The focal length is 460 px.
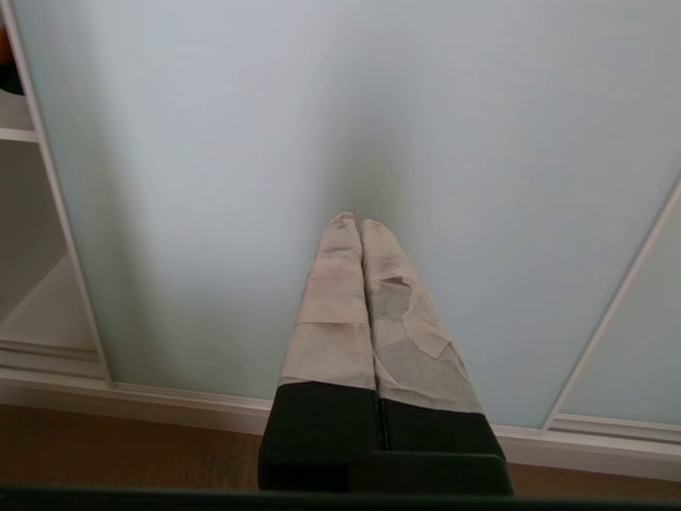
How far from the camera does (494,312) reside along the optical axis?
72.2cm

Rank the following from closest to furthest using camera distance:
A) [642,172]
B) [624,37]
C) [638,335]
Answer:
[624,37], [642,172], [638,335]

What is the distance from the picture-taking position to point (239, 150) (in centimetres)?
59.0

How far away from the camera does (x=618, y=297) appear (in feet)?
2.284

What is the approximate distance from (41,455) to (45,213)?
0.545m

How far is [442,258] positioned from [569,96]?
0.257 metres

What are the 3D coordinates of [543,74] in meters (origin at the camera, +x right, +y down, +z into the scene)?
(0.228, -0.203, 0.525)

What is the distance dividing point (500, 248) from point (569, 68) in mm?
241

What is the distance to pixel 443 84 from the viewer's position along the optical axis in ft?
1.756

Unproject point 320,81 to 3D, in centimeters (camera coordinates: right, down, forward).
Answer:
(-2.3, -20.4, 53.8)

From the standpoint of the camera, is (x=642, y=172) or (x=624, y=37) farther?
(x=642, y=172)

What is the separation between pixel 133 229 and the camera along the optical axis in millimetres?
667

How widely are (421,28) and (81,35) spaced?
0.391 m

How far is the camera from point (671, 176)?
58.8 cm

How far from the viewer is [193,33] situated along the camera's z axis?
51.2 cm

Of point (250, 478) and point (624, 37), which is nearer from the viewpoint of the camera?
point (624, 37)

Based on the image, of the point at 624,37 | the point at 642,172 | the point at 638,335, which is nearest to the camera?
the point at 624,37

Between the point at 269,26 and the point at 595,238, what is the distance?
1.654 feet

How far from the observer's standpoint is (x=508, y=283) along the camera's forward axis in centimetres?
69.0

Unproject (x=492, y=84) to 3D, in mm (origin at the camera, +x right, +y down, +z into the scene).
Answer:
(174, -195, 534)

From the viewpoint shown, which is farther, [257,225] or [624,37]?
[257,225]

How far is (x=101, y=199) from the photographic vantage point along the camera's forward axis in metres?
0.638

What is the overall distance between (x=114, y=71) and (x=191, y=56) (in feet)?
0.330
